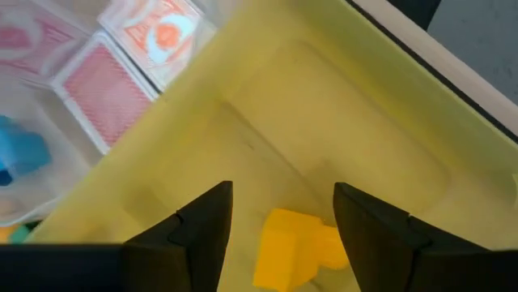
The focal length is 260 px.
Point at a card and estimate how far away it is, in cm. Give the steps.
Pixel: (105, 92)
Edges: (74, 115), (133, 65)
Apparent span = sqrt((133 - 74)^2 + (115 - 65)^2) = 77 px
True span: about 6.6 cm
Distance = focal length * true span / apparent span = 260 * 6.6 / 77 = 22.3 cm
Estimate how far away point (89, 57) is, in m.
0.216
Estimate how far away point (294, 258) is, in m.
0.139
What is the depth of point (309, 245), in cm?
15.3
